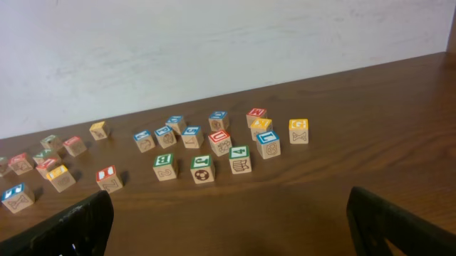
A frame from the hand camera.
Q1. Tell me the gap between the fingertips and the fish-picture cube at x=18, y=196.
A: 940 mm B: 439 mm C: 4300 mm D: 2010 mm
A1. B: 439 mm

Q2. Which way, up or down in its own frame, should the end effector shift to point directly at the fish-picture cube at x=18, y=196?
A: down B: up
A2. A: down

